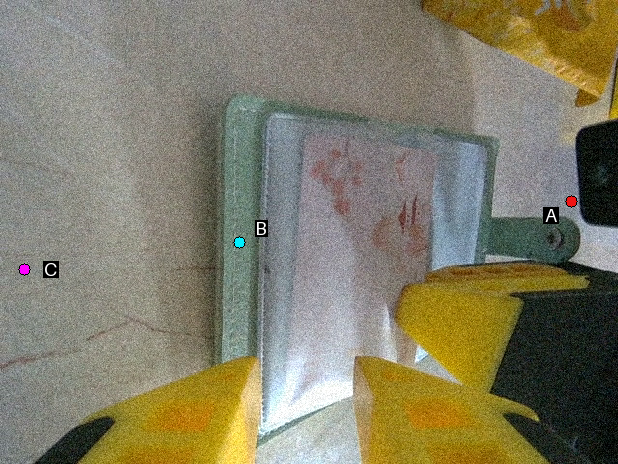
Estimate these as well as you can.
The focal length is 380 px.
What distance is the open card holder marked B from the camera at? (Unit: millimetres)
104 mm.
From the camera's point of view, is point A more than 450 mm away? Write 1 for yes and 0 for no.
0
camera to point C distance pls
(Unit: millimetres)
76 mm.
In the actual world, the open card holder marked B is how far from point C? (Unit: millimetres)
48 mm.
